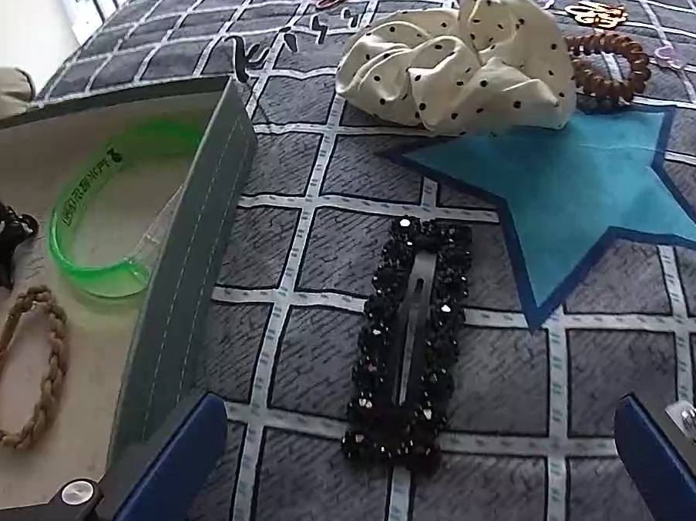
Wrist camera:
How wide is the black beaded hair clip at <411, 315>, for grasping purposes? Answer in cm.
2.9 cm
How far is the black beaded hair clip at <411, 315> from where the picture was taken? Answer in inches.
5.6 in
